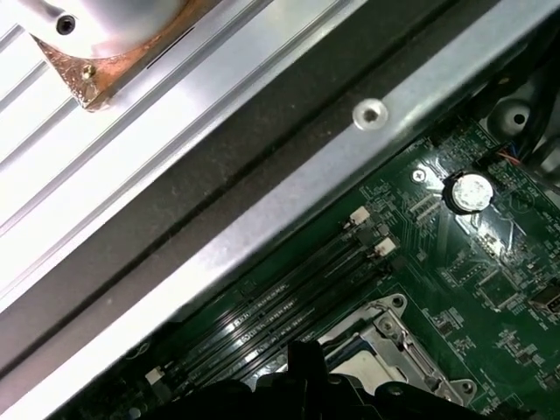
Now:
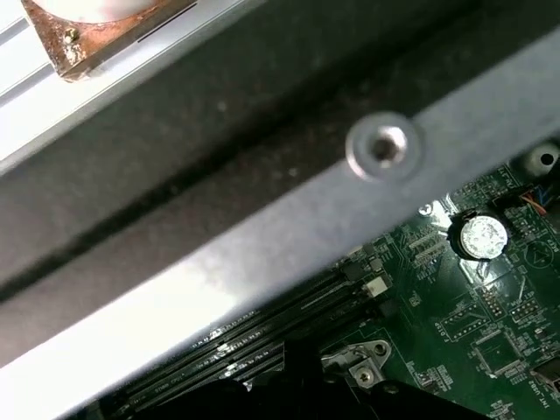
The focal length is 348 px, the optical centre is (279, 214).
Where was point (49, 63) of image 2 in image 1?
[71, 98]
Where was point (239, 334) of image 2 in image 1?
[275, 306]
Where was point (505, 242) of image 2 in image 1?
[491, 194]
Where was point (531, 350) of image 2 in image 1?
[526, 283]
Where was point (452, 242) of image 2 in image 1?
[446, 201]
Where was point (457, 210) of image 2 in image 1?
[446, 173]
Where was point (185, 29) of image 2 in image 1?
[187, 51]
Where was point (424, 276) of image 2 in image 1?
[427, 234]
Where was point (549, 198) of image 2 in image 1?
[525, 152]
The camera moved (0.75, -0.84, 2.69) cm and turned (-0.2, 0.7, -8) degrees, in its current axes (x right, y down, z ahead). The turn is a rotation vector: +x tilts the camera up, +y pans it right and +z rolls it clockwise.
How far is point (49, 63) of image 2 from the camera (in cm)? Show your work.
Same point in image 1: (71, 98)
Lens distortion: small
Corrected for the turn = (71, 98) rotated by (0.2, -0.7, 8) degrees = (83, 67)
Parallax in x = 83 - 49 = 34 px
Pixels from centre = 83 - 279 = -196 px
Depth = (focal length × move right - pixels from centre × move ahead) / parallax = (348 × 0.75 - (-196) × 2.69) / 34 = (261 - (-527.24)) / 34 = 788.24 / 34 = 23.2 cm
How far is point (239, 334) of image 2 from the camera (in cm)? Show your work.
Same point in image 1: (275, 306)
Lens distortion: small
Corrected for the turn = (275, 306) rotated by (0.2, -0.7, 8) degrees = (258, 303)
Parallax in y = 303 - 334 = -31 px
Pixels from centre = 303 - 214 = 89 px
Depth = (focal length × move down - pixels from centre × move ahead) / parallax = (348 × (-0.84) - 89 × 2.69) / (-31) = (-292.32 - 239.41) / (-31) = -531.73 / (-31) = 17.2 cm
